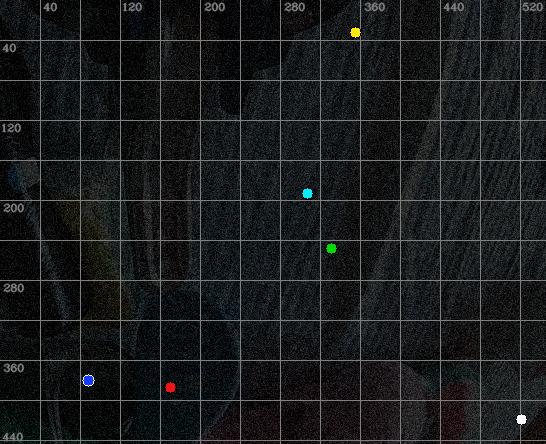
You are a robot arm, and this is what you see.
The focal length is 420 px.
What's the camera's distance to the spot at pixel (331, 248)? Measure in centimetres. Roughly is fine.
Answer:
Approx. 23 centimetres
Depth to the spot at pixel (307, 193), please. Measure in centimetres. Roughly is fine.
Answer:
Approx. 21 centimetres
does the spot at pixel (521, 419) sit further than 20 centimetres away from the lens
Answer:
Yes
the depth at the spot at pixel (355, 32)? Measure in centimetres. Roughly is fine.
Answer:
Approx. 19 centimetres
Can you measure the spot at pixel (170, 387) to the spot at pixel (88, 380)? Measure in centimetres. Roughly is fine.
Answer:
Approx. 5 centimetres
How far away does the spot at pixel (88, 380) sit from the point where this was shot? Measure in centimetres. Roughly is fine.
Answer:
Approx. 19 centimetres
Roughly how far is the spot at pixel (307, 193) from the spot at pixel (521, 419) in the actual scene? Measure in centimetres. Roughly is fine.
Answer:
Approx. 55 centimetres
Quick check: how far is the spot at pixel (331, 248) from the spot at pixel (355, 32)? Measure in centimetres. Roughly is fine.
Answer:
Approx. 12 centimetres
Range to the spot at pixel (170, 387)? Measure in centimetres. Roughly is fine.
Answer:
Approx. 18 centimetres
